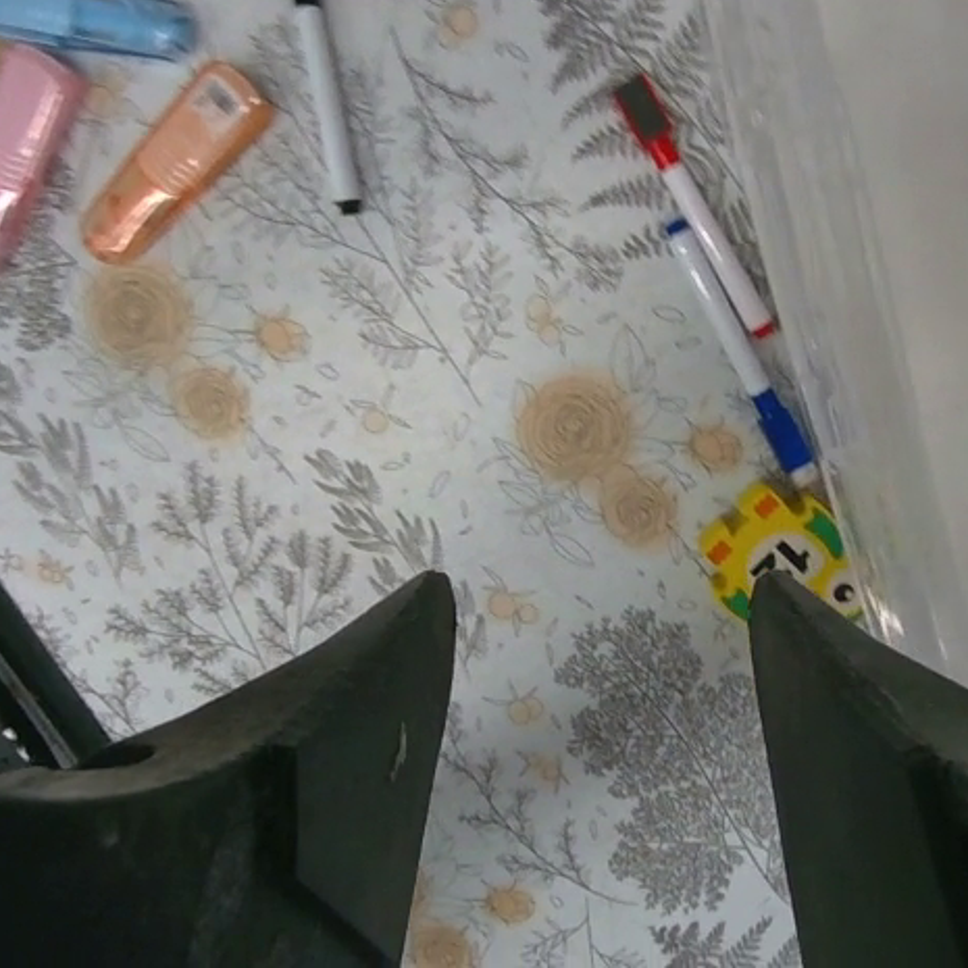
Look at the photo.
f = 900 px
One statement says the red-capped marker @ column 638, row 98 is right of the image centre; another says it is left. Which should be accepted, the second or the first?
the first
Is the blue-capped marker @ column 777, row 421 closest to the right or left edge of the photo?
right
